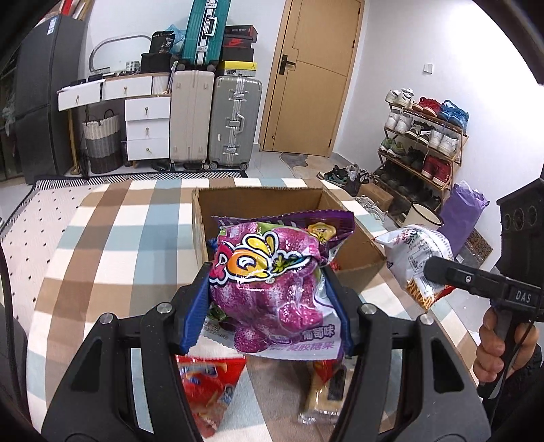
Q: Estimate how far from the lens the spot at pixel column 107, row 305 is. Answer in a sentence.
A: The depth of the spot at pixel column 107, row 305 is 196 millimetres.
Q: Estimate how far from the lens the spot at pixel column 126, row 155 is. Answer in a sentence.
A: The depth of the spot at pixel column 126, row 155 is 1371 millimetres.
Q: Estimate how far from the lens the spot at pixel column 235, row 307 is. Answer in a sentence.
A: The depth of the spot at pixel column 235, row 307 is 94 millimetres.
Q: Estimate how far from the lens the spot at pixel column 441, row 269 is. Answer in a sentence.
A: The depth of the spot at pixel column 441, row 269 is 114 millimetres.
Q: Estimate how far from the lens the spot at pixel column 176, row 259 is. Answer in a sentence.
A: The depth of the spot at pixel column 176, row 259 is 294 millimetres.
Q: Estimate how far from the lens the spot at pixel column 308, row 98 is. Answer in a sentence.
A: The depth of the spot at pixel column 308, row 98 is 1968 millimetres.
